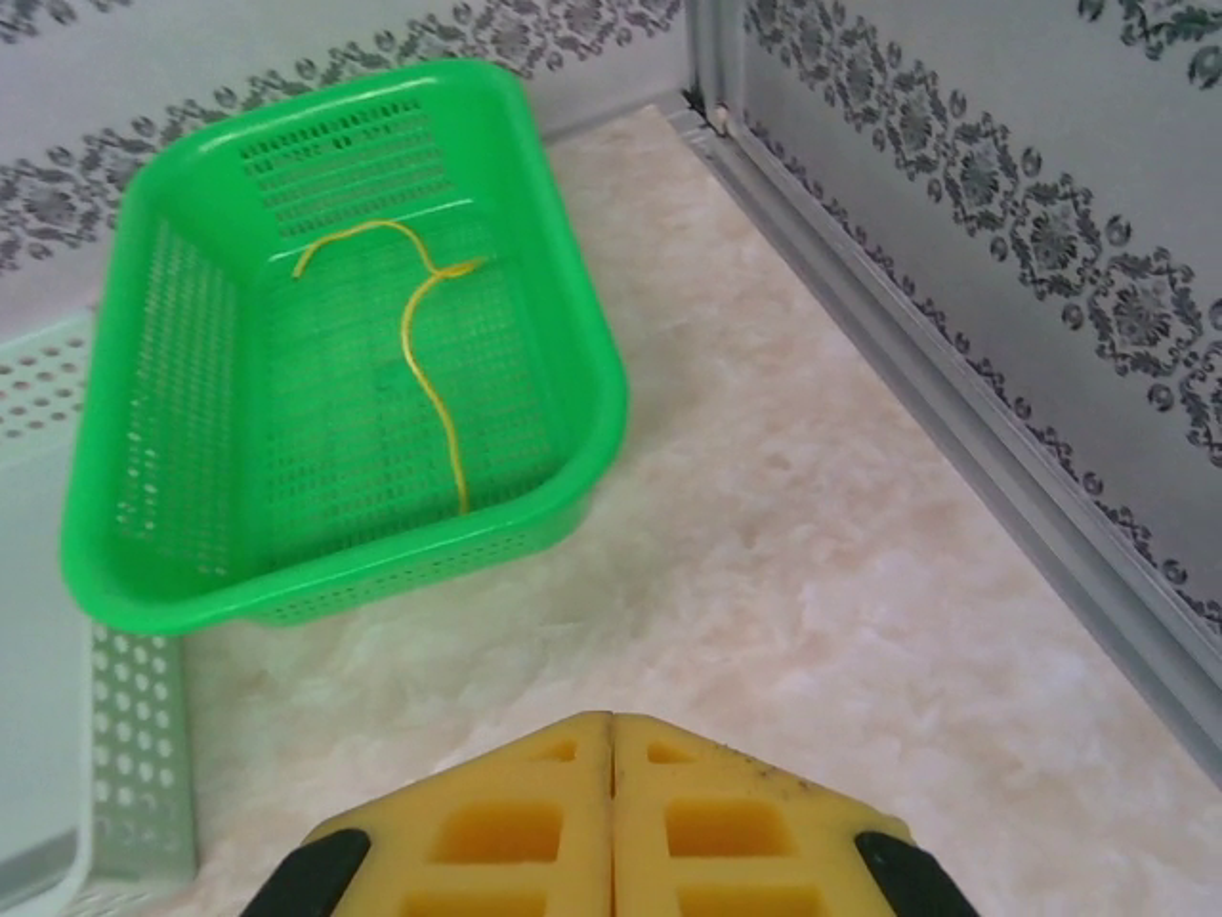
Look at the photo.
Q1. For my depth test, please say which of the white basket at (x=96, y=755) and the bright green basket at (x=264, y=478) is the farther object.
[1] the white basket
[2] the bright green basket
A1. 2

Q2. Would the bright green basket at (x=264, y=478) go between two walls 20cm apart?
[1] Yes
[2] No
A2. 2

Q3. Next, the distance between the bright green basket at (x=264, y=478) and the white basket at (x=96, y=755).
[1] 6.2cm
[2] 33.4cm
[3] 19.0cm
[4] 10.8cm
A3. 3

